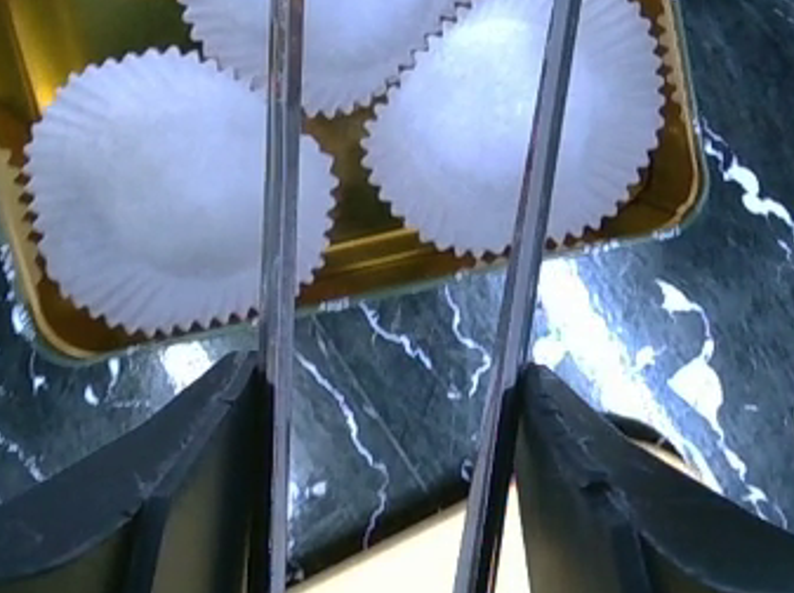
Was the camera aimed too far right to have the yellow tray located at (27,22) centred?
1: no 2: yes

2

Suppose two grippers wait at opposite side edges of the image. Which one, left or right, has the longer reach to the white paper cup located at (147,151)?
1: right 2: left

1

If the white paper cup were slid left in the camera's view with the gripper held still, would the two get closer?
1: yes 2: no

2

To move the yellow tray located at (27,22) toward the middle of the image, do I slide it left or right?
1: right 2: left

1

